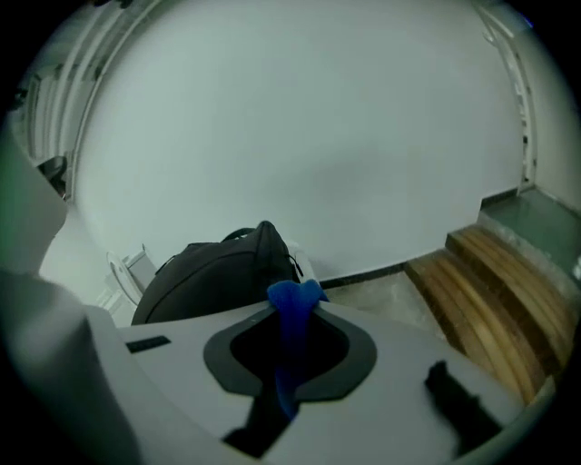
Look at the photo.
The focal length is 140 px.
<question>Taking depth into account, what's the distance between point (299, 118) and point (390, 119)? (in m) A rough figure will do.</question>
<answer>0.41 meters</answer>
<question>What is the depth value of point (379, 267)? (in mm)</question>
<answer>738 millimeters</answer>
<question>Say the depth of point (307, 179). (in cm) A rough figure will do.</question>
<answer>59 centimeters</answer>
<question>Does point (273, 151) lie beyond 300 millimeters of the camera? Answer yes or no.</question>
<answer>yes</answer>
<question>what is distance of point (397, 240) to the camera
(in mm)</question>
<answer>663 millimeters</answer>
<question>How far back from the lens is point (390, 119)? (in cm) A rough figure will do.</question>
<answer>42 centimeters</answer>
